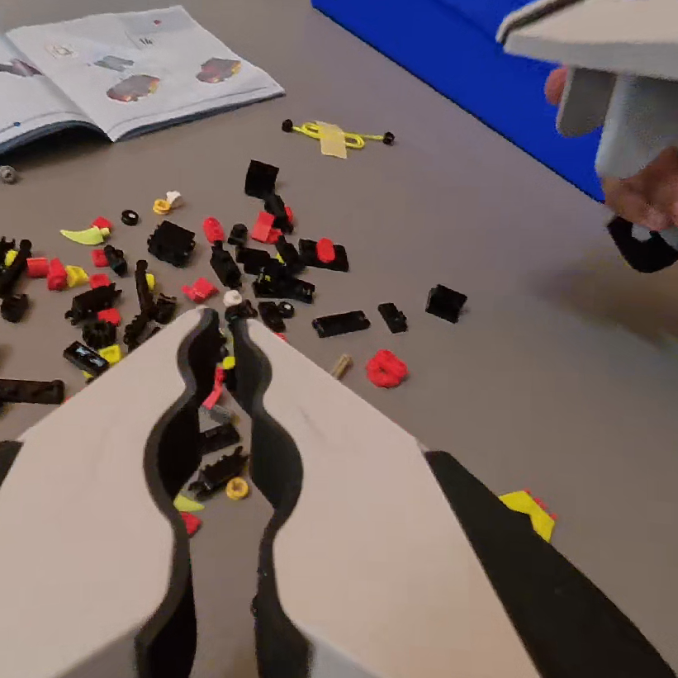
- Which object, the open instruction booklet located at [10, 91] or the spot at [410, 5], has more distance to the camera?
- the spot at [410, 5]
